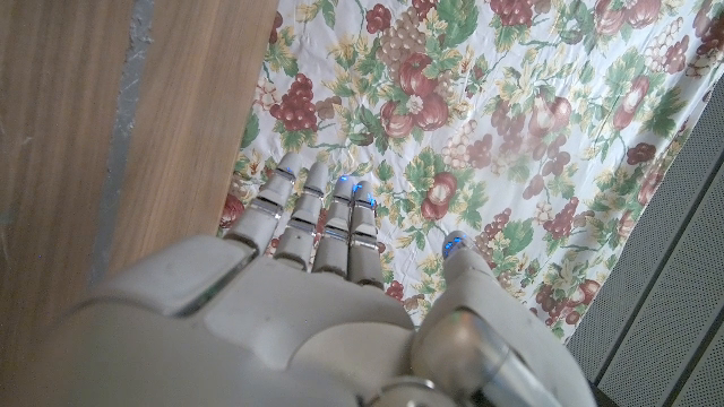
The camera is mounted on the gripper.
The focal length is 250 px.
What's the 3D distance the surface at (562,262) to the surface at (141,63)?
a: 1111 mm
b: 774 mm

b: 774 mm

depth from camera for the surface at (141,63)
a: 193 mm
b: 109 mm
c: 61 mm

a: 193 mm

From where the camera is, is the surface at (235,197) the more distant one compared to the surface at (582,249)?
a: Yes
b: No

b: No

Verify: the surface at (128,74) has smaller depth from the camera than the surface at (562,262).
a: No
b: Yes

b: Yes

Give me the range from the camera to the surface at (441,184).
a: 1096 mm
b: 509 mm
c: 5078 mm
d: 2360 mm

b: 509 mm

